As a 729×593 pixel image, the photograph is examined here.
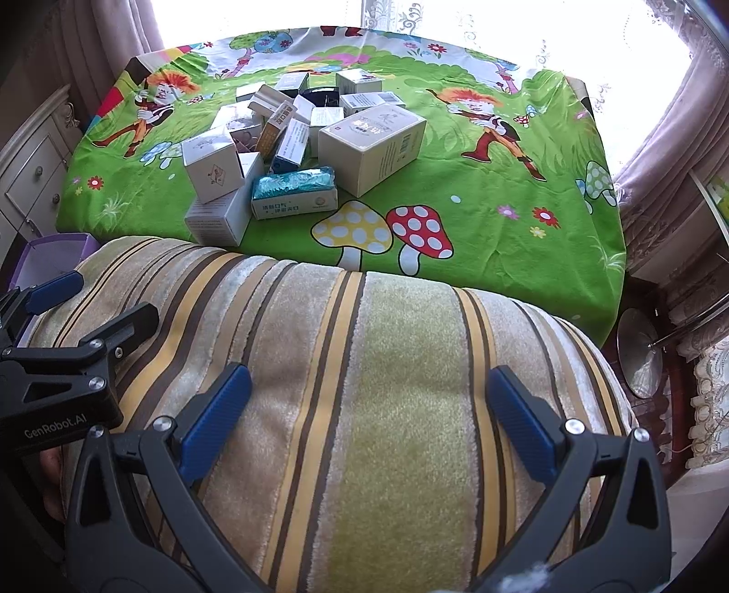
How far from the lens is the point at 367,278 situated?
15.1cm

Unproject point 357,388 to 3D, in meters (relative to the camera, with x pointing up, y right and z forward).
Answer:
(-0.041, -0.005, 0.102)

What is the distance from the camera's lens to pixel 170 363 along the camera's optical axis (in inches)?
4.09

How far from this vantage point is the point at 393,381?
4.15 inches

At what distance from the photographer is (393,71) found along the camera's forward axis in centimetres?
42.5

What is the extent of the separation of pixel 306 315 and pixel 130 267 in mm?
129

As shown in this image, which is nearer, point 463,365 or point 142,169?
point 463,365

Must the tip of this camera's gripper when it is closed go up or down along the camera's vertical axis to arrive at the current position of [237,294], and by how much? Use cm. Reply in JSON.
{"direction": "up", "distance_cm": 3.0}

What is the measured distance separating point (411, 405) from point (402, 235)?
153 millimetres

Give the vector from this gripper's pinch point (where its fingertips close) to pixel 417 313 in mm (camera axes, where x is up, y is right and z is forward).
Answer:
(22, 22, 2)

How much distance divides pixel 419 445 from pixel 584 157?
1.322 feet

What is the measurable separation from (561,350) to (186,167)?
0.25m

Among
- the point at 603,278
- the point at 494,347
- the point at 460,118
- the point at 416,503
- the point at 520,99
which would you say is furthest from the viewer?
the point at 520,99

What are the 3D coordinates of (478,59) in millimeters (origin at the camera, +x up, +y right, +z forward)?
(512, 251, 454)

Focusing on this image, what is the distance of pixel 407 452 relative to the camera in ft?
0.27

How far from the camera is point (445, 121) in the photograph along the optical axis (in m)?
0.33

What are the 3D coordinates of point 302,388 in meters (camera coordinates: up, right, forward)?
(-0.041, -0.026, 0.102)

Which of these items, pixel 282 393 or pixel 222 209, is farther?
pixel 222 209

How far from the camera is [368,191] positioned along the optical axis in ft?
0.81

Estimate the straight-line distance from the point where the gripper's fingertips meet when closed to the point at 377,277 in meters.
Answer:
0.05

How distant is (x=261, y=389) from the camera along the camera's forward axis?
102mm

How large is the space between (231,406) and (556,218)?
0.32 meters

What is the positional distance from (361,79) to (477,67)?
0.35 metres

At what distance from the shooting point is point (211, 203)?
0.19 meters

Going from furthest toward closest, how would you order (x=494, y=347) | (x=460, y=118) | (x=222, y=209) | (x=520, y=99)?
(x=520, y=99) > (x=460, y=118) > (x=222, y=209) > (x=494, y=347)

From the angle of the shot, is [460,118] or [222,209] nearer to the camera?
[222,209]

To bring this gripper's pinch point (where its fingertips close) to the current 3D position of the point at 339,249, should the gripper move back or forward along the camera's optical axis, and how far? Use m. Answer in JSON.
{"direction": "forward", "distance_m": 0.084}
